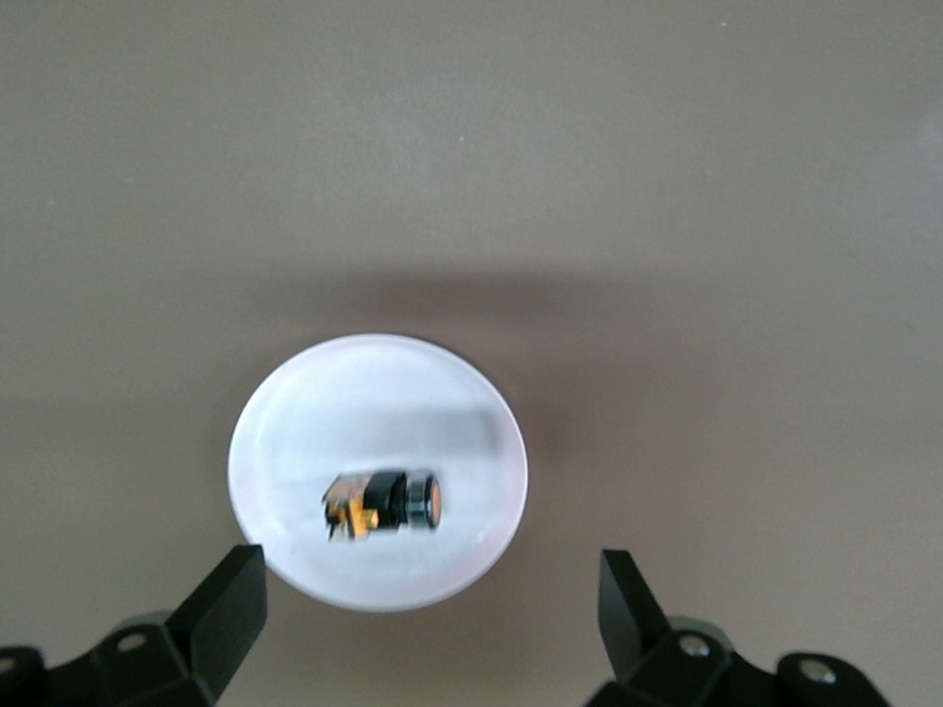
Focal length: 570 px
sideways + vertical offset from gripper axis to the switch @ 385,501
1.6 in left, 1.8 in down

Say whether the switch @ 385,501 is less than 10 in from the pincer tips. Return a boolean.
True

